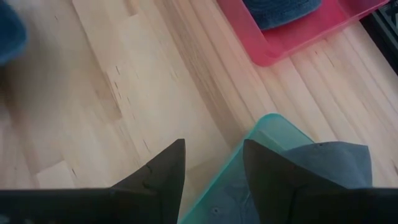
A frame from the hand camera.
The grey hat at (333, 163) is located 121 millimetres from the end effector's fingertips.
